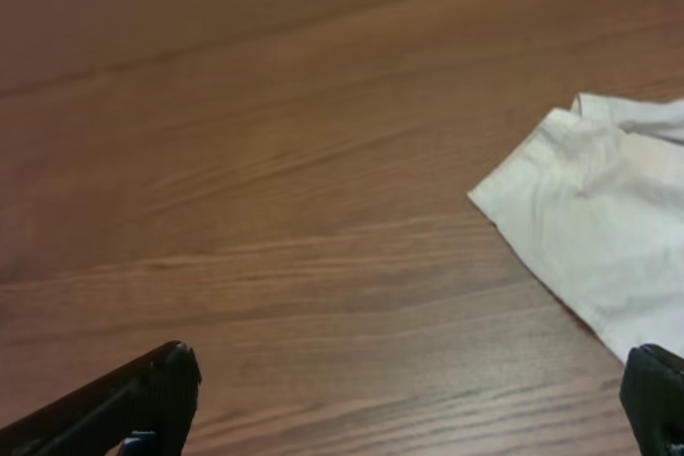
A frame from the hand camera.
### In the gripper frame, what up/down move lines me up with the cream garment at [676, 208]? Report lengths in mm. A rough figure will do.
93 down

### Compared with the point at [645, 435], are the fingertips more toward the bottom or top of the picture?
top

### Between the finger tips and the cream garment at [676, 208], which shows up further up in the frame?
the cream garment at [676, 208]

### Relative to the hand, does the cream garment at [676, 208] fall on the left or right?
right

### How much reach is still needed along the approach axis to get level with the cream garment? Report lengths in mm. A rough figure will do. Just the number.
273

